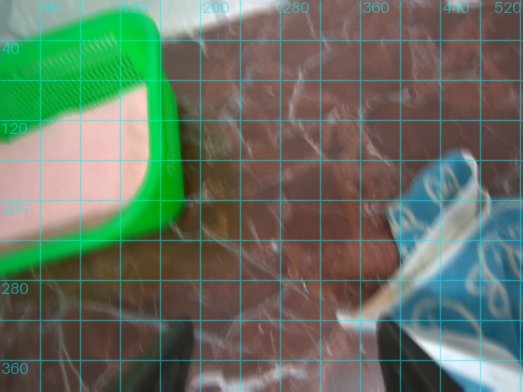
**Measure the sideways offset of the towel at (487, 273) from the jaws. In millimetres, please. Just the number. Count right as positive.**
171

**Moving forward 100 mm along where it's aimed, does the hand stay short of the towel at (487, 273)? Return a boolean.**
False

